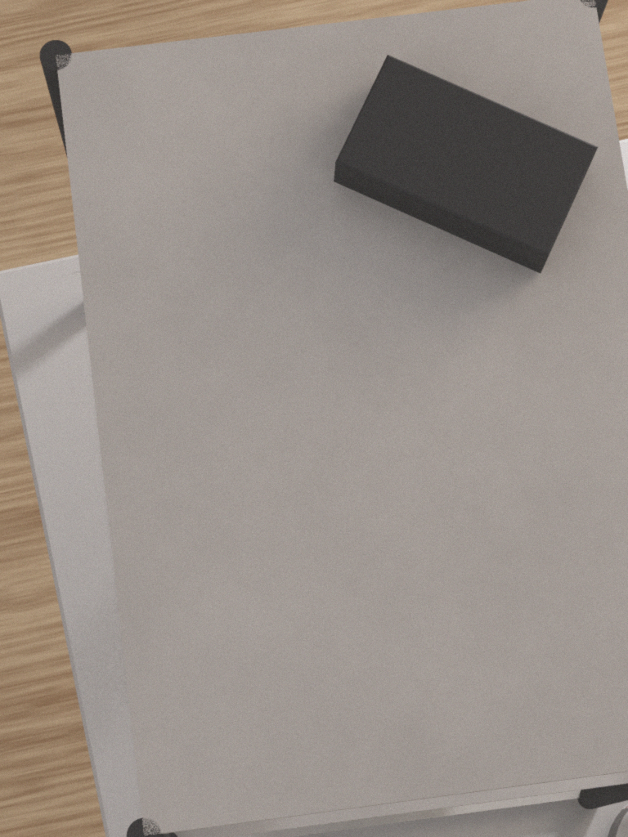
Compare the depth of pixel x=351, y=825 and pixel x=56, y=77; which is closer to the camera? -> pixel x=56, y=77
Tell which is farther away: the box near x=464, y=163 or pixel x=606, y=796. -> pixel x=606, y=796
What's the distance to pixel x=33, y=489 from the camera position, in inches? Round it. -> about 80 in
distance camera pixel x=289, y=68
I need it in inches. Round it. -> about 31 in
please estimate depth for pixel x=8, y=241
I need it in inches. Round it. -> about 82 in
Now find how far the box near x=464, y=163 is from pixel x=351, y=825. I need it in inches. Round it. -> about 16 in
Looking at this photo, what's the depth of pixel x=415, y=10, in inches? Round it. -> about 85 in
